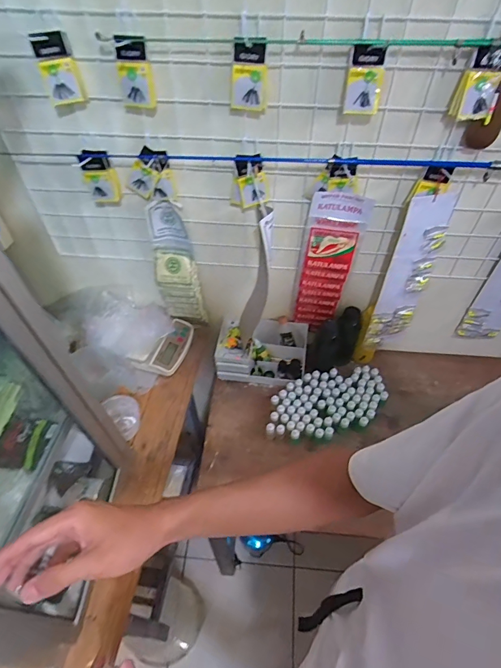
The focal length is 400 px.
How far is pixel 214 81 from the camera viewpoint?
621mm

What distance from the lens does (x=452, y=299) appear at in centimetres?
90.8

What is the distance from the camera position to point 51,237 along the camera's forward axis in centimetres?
89.2

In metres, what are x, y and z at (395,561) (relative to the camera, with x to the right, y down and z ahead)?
(0.151, 0.236, 0.411)

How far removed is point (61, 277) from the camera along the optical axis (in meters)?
0.982

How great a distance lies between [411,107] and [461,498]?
0.578 metres

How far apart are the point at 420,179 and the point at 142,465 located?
0.749 meters

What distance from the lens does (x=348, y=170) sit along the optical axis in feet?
2.280

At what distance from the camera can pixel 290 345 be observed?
3.438 feet

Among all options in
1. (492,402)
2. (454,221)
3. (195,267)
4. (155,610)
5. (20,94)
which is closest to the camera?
(492,402)

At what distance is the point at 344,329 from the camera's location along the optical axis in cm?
100.1

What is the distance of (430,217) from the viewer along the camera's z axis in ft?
2.404

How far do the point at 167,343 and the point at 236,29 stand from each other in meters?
0.633

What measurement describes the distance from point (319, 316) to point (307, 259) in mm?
192

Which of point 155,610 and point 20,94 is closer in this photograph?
point 20,94

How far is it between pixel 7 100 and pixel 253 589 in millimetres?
1500

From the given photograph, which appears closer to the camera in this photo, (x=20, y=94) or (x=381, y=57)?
(x=381, y=57)

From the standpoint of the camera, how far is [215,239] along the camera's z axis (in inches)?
33.72

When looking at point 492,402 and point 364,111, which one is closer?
point 492,402

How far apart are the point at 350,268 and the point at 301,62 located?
39.8cm

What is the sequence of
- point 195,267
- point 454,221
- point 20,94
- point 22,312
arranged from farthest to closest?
1. point 195,267
2. point 454,221
3. point 20,94
4. point 22,312

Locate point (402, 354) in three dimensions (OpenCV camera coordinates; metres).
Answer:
(0.414, 0.055, 1.079)

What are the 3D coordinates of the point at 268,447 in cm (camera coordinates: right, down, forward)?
(4.3, 26.8, 93.2)
